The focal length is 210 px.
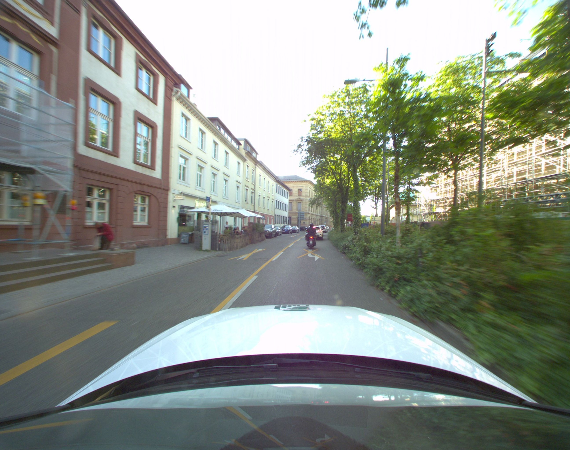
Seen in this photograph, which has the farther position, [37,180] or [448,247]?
[37,180]

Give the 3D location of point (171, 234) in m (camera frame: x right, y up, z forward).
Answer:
(-7.95, -0.73, 14.40)

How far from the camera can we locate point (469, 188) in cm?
718

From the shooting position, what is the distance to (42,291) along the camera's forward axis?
4.87 metres

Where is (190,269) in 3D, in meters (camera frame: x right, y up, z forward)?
(-3.50, -1.62, 7.58)

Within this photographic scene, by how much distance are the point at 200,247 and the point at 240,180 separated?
16.9 meters

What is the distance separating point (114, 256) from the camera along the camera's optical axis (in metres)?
7.15

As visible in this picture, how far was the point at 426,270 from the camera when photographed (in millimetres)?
4296

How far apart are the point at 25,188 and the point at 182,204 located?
901 cm

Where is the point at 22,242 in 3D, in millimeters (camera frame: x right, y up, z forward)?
(-7139, -495, 5725)

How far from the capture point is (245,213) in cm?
1932

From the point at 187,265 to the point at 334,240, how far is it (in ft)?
33.2

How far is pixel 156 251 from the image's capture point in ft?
37.0

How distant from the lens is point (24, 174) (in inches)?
258

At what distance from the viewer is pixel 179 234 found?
1464cm

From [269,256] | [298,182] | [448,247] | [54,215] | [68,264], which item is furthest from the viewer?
[298,182]

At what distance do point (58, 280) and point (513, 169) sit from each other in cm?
3591

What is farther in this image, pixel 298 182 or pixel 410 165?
pixel 298 182

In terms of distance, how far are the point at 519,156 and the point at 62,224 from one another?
3652 centimetres

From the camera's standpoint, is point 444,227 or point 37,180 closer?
point 444,227

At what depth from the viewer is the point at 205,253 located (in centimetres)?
1140

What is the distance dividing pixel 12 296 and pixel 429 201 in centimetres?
4046

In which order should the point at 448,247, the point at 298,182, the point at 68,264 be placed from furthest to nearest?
the point at 298,182
the point at 68,264
the point at 448,247
